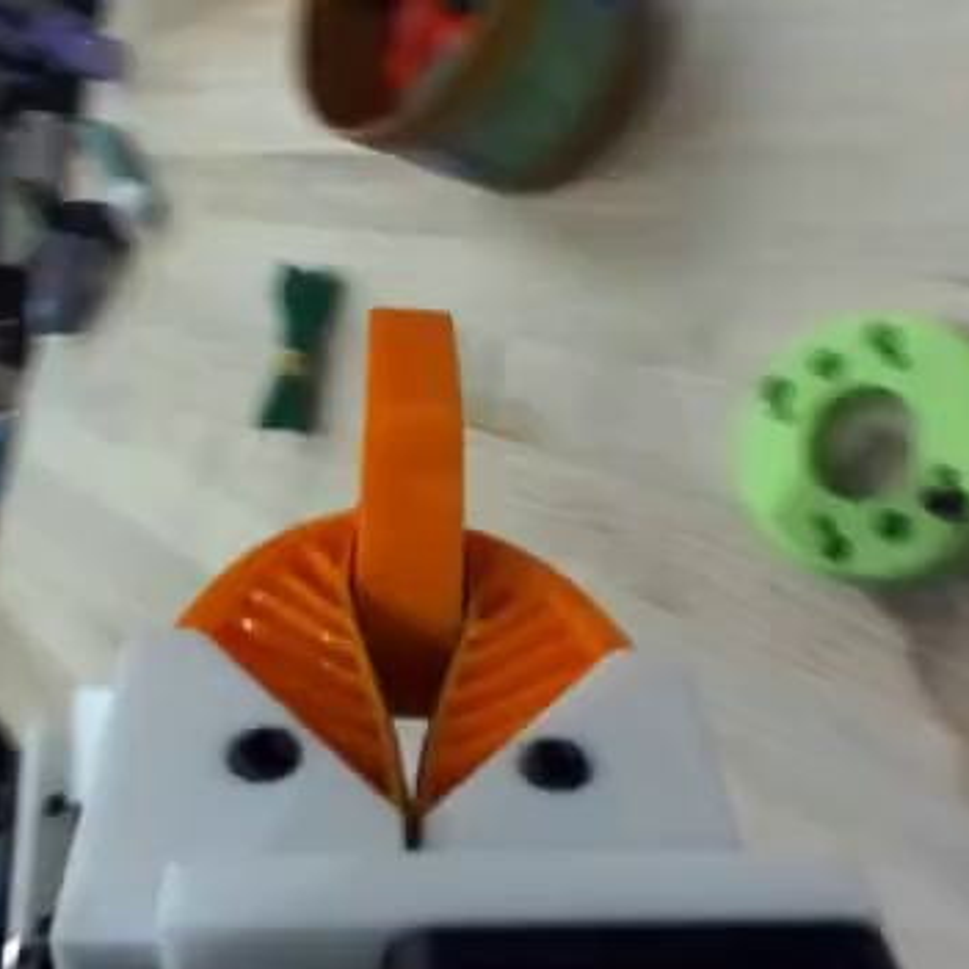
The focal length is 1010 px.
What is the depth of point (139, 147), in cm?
81.6
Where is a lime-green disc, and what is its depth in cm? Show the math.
Location: (890, 534)
Edge pixels: (882, 316), (882, 581)
Size in the image = 581 − 316 = 265 px
Actual size ≈ 8.6 cm
Distance from the camera = focal length × actual size / size in the image = 1010 × 8.6 / 265 = 32.8 cm
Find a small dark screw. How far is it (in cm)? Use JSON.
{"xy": [553, 760], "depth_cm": 12.2}
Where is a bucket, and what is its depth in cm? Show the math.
Location: (503, 120)
Edge pixels: (310, 95), (633, 95)
Size in the image = 633 − 310 = 323 px
Actual size ≈ 14.4 cm
Distance from the camera = focal length × actual size / size in the image = 1010 × 14.4 / 323 = 45.0 cm
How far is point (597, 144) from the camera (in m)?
0.450
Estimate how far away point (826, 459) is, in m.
0.348
